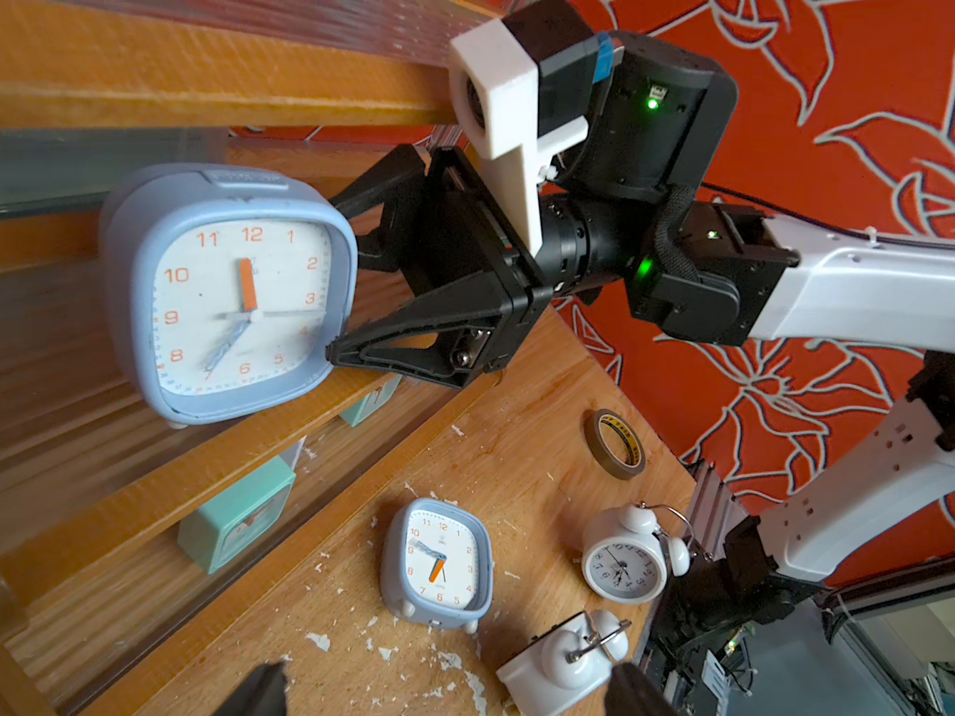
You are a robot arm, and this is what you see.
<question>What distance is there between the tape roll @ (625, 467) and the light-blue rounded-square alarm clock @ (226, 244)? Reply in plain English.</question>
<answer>Around 59.4cm, point to point.</answer>
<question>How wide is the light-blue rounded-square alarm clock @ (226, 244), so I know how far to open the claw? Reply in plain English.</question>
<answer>Just about 9.3cm.</answer>
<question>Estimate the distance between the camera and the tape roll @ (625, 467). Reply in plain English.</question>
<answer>Roughly 65.0cm from the viewpoint.</answer>
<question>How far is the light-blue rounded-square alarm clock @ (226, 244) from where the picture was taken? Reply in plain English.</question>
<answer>The camera is 17.1cm from the light-blue rounded-square alarm clock @ (226, 244).</answer>
